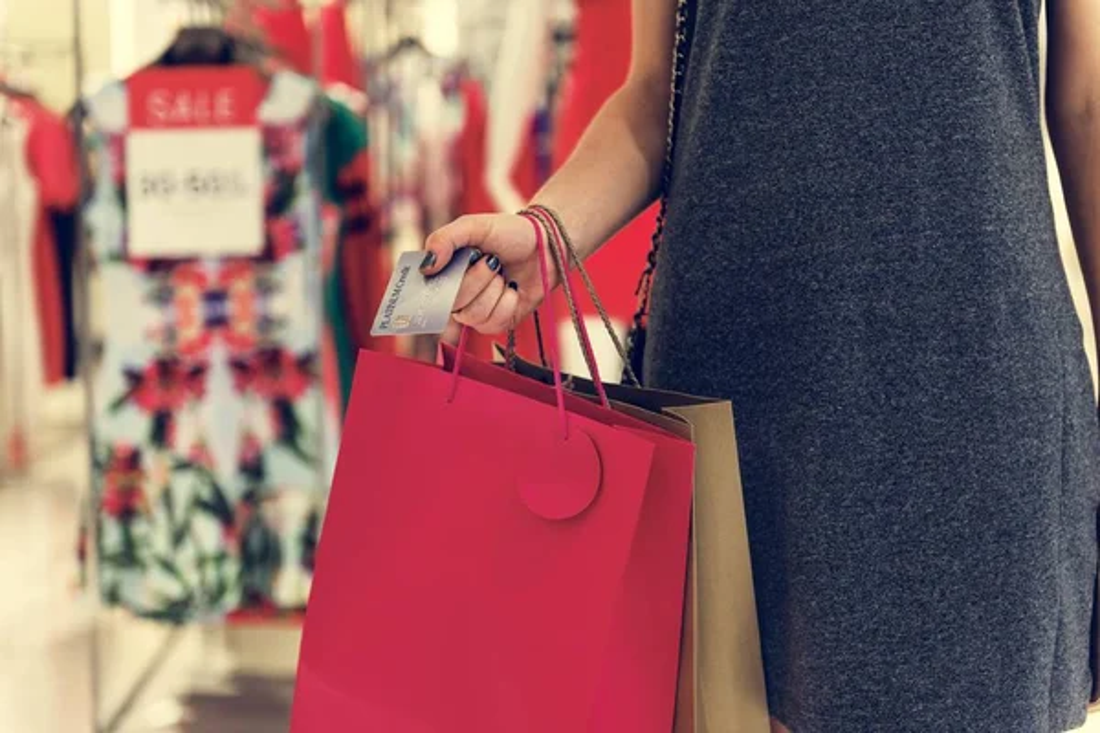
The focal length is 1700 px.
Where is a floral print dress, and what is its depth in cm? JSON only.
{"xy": [211, 387], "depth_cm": 250.1}
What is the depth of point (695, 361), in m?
1.41
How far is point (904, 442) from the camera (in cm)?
136.4
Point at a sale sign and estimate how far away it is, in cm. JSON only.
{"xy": [195, 164], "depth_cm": 248.0}
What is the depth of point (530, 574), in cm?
132.6
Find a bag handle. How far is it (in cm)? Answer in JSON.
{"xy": [550, 338], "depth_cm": 135.0}
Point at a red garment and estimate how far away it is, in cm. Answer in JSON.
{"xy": [57, 198], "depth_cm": 294.9}
